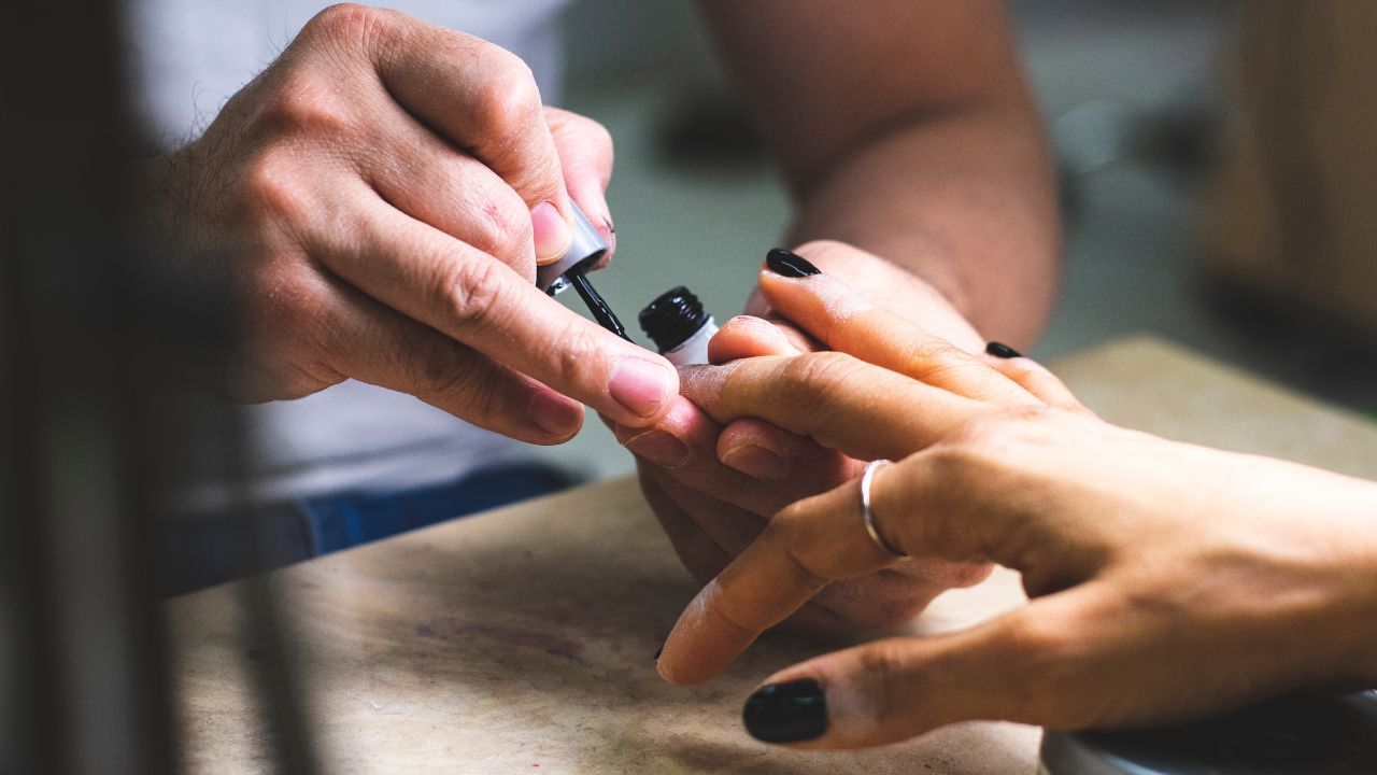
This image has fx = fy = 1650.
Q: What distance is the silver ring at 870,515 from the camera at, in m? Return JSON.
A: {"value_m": 0.285}
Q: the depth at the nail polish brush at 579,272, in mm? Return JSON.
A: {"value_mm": 339}
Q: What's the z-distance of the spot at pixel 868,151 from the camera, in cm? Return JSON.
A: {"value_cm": 48.7}
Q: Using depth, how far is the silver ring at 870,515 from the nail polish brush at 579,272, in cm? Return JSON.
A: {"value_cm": 8.9}
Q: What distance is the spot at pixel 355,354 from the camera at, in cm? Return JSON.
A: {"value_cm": 32.1}
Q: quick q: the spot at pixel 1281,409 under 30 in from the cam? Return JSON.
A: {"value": true}
